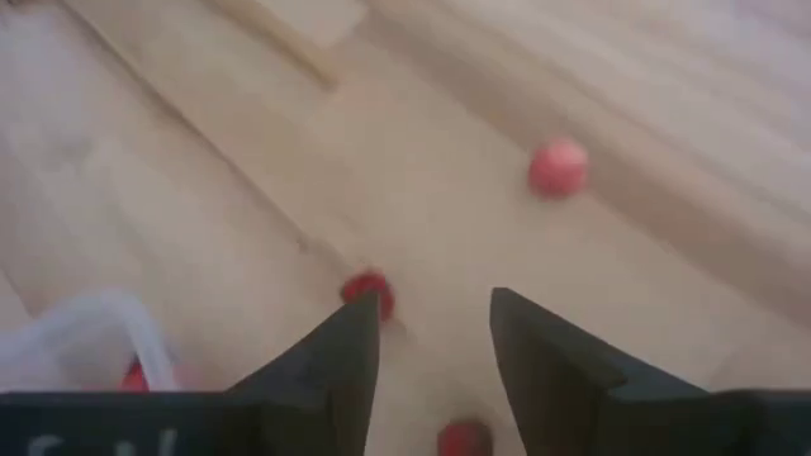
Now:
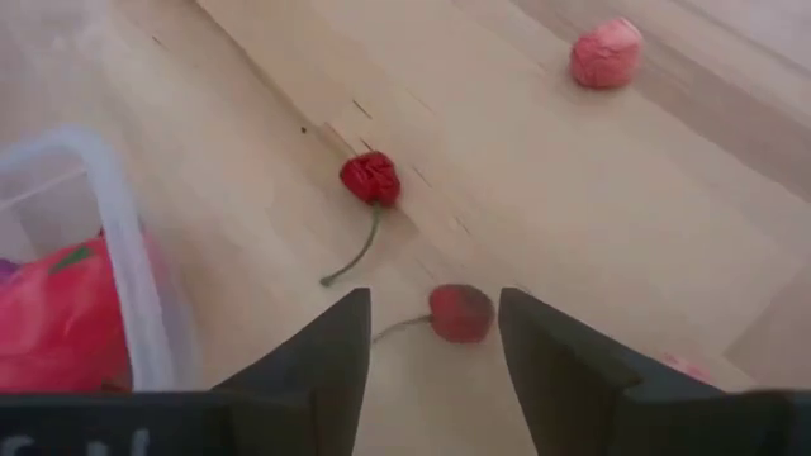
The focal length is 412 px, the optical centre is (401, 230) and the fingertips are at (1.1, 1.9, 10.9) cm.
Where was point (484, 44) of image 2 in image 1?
[454, 158]
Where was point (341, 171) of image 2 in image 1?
[343, 289]
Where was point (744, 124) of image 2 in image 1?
[675, 222]
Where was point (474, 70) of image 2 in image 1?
[447, 183]
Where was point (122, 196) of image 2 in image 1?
[151, 331]
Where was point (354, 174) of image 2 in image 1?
[354, 295]
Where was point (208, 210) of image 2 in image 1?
[225, 329]
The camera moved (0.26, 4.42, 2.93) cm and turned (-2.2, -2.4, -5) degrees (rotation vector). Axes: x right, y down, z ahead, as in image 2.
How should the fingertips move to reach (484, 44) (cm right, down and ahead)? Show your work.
In image 1: (454, 158)
Lens distortion: small
Corrected for the turn = (454, 158) rotated by (2.2, 2.4, 5) degrees = (479, 147)
Shift in y = 147 − 44 = 103 px
Pixels from centre = 147 − 230 = -83 px
Depth = (focal length × move down − pixels from centre × move ahead) / shift = (412 × 4.42 − (-83) × 2.93) / 103 = (1821.04 − (-243.19)) / 103 = 2064.23 / 103 = 20.0 cm
Right of the camera = (x − centre x) × depth / focal length = (484 − 401) × 20.0 / 412 = 4.0 cm
Down from the camera = (y − centre y) × depth / focal length = (44 − 230) × 20.0 / 412 = -9.0 cm
From the fingertips = (right, down, depth) − fingertips = (4.0, -9.0, 20.0) − (1.1, 1.9, 10.9) = (2.9, -10.9, 9.1) cm
Between the fingers? no
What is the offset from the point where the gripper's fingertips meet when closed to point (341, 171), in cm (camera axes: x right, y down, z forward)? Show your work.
In image 1: (343, 289)
Lens distortion: small
Corrected for the turn = (343, 289) rotated by (2.2, 2.4, 5) degrees = (357, 268)
Shift in y = 268 − 171 = 97 px
Pixels from centre = 268 − 230 = 38 px
Depth = (focal length × move down − pixels from centre × move ahead) / shift = (412 × 4.42 − 38 × 2.93) / 97 = (1821.04 − 111.34) / 97 = 1709.7 / 97 = 17.6 cm
Right of the camera = (x − centre x) × depth / focal length = (341 − 401) × 17.6 / 412 = -2.6 cm
Down from the camera = (y − centre y) × depth / focal length = (171 − 230) × 17.6 / 412 = -2.5 cm
From the fingertips = (right, down, depth) − fingertips = (-2.6, -2.5, 17.6) − (1.1, 1.9, 10.9) = (-3.7, -4.4, 6.7) cm
Between the fingers? no
